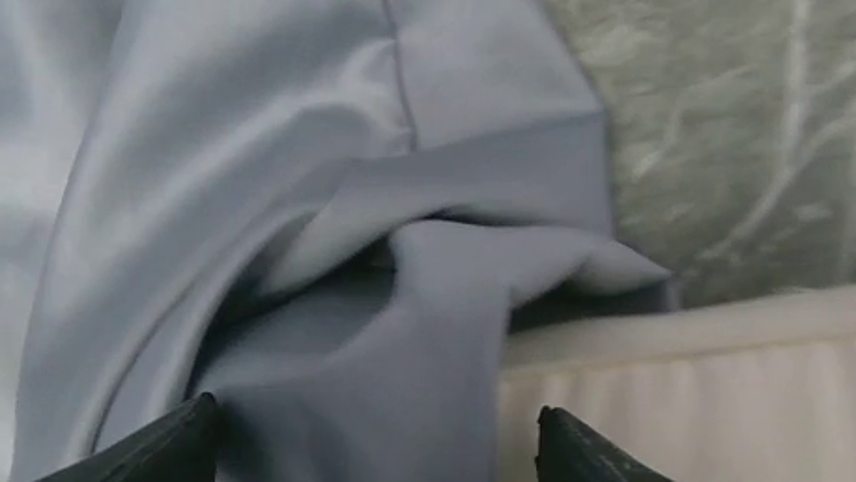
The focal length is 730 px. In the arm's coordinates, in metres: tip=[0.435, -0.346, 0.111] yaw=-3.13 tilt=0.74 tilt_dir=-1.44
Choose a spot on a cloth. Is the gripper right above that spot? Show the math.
Cloth: pixel (253, 142)
Where the gripper would land: (379, 417)
Offset right in the image ≈ -0.047 m
Offset up in the image ≈ 0.063 m
Image right, in the arm's axes = (cos(yaw), sin(yaw)) = (cos(-3.13), sin(-3.13)) = (-1.000, -0.012)
Image up, in the arm's axes = (-sin(yaw), cos(yaw)) = (0.012, -1.000)
Move = offset right × image right + offset up × image up = -0.047 × (-1.000, -0.012) + 0.063 × (0.012, -1.000) = (0.048, -0.062) m
Target = tip + move = (0.435, -0.346) + (0.048, -0.062) = (0.483, -0.408) m
Length of the move = √(0.048² + (-0.062)²) = 0.078 m
Lined up (within 0.02 m)? 0.078 ≥ 0.02, so no
